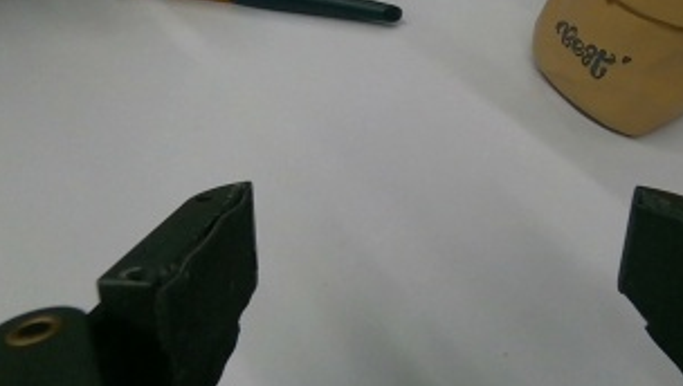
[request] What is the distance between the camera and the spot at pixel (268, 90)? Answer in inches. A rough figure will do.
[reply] 9 in
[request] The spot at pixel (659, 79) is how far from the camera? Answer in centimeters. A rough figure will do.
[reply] 18 cm
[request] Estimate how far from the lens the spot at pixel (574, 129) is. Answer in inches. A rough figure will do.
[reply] 8 in
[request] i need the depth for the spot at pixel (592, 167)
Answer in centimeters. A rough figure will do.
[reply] 20 cm
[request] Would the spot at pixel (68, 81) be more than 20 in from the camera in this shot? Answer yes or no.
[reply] No
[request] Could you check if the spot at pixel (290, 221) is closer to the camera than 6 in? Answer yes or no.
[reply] No
